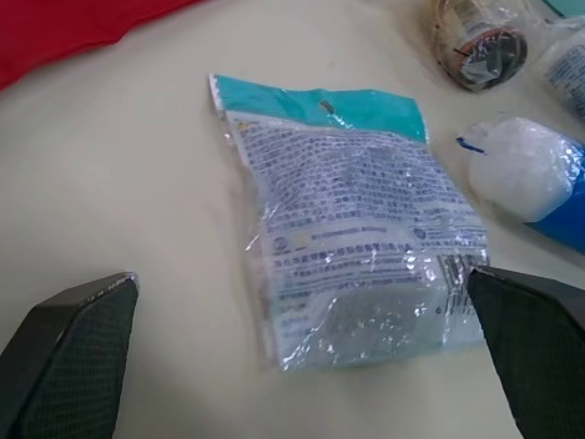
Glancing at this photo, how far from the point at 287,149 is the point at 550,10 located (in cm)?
23.9

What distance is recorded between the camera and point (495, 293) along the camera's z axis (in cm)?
9.2

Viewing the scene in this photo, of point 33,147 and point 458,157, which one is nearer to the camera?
point 33,147

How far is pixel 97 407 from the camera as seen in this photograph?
0.242 ft

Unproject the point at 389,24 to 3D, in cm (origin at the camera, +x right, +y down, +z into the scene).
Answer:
(4.2, -8.4, 21.6)

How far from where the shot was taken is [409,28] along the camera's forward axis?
0.22 meters

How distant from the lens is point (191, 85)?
142 mm

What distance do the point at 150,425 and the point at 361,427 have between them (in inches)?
1.84

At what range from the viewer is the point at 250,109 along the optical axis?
0.15 m

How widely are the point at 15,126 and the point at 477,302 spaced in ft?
0.35

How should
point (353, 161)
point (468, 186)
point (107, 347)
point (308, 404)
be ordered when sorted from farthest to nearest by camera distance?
point (468, 186) → point (353, 161) → point (308, 404) → point (107, 347)

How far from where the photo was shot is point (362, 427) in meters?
0.11

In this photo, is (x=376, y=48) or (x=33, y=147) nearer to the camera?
(x=33, y=147)

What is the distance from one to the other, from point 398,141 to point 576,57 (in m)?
0.13

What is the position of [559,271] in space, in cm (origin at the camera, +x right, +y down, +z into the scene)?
(9.5, 1.9, 18.0)

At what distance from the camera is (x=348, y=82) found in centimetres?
18.0

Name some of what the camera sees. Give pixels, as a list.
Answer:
- clear packet [357, 240]

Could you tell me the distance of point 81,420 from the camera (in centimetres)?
6.8
